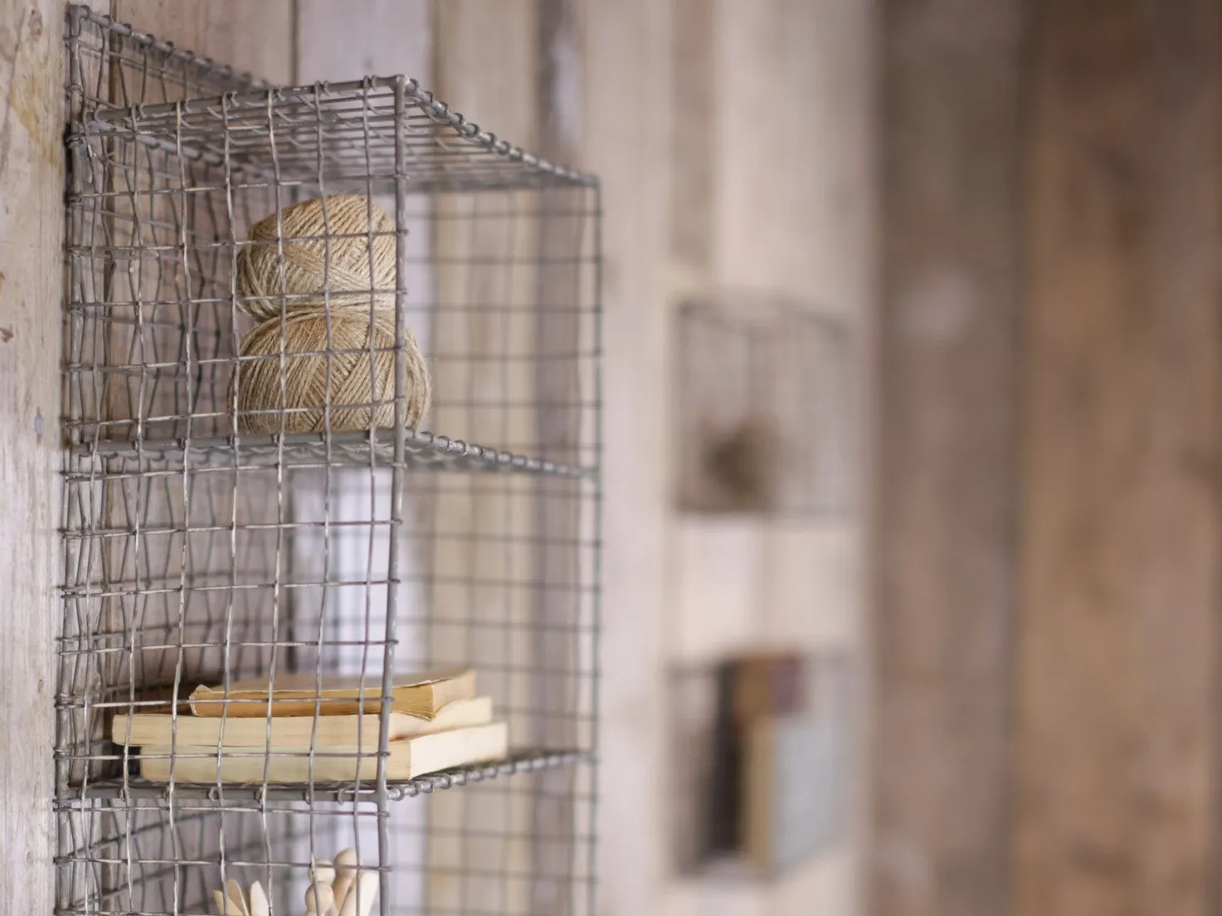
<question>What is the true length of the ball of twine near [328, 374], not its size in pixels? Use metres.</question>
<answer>0.08</answer>
